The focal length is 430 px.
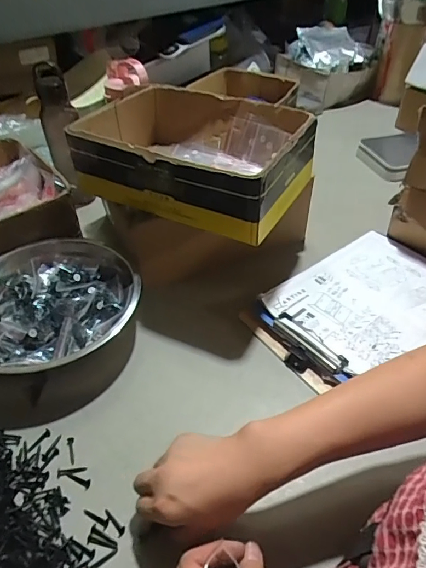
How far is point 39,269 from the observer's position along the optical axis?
0.640m

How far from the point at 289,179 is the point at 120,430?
0.388m

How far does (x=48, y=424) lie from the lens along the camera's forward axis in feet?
1.676

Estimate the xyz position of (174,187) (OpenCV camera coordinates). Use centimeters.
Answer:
(-5.0, -12.4, 55.6)

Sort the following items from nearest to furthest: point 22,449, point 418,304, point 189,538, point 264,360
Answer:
point 189,538, point 22,449, point 264,360, point 418,304

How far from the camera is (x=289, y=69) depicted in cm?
121.9

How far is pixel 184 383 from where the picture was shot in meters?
0.545

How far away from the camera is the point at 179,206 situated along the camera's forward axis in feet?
1.894

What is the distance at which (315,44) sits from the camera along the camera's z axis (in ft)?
4.319

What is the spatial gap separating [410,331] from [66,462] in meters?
0.476

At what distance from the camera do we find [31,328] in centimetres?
55.3

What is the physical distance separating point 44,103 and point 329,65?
0.844m

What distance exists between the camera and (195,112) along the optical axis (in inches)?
28.97

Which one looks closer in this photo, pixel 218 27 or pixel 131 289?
pixel 131 289

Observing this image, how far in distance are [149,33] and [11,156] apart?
48.1 cm

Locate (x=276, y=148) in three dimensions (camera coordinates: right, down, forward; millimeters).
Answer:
(102, -217, 688)

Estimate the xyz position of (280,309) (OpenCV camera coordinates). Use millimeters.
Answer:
(97, 38, 616)

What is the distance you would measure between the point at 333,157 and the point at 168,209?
0.614 meters

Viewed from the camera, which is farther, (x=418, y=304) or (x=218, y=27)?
(x=218, y=27)

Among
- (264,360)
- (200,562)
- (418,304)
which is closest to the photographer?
(200,562)

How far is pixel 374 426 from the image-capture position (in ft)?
1.187

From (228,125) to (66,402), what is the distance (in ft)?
1.647

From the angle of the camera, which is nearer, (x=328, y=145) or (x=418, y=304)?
(x=418, y=304)
